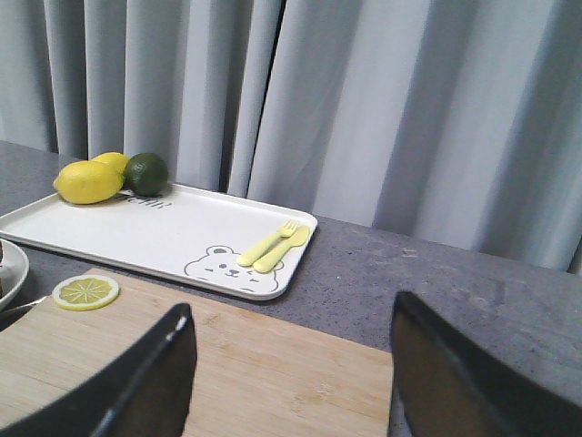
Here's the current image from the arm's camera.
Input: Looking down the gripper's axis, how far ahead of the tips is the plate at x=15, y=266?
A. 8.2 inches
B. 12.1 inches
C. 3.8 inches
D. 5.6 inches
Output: B
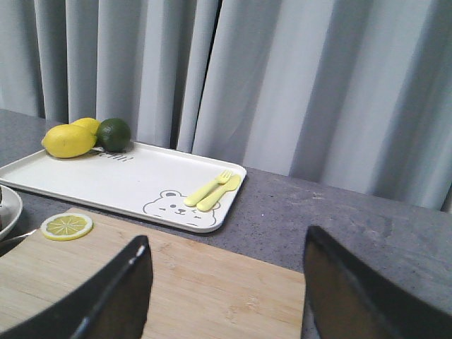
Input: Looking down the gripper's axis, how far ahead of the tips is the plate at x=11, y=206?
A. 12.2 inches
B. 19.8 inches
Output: A
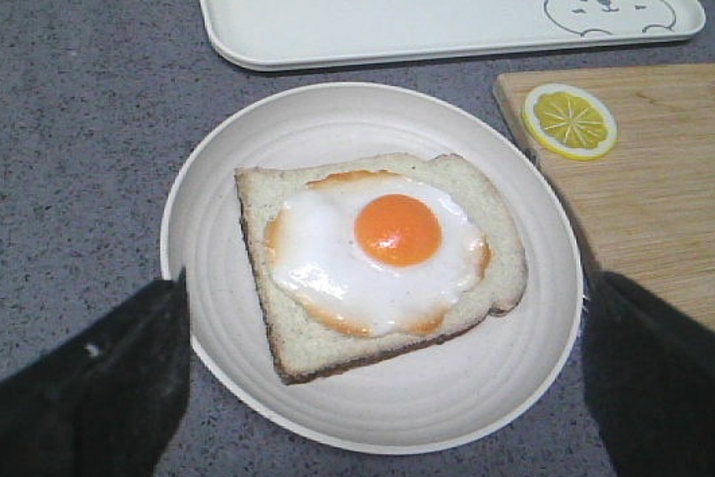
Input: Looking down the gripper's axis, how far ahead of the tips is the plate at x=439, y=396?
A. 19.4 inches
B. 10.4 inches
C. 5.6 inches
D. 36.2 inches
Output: C
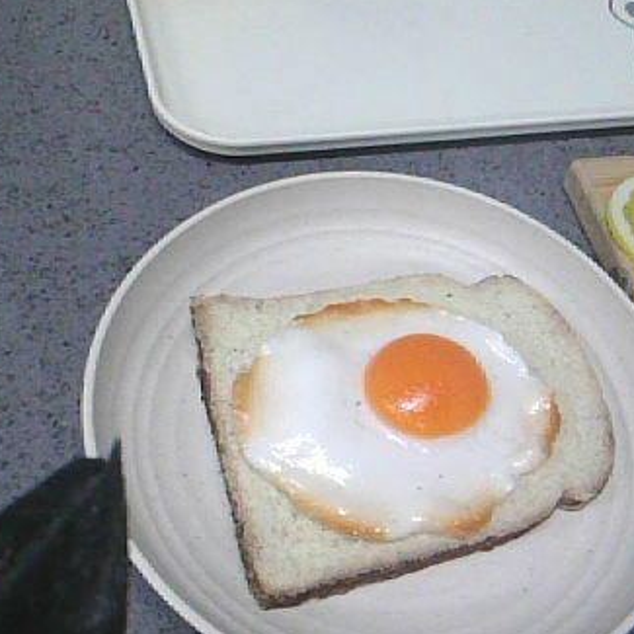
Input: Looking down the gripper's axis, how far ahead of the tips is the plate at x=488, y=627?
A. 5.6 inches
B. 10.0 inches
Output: A
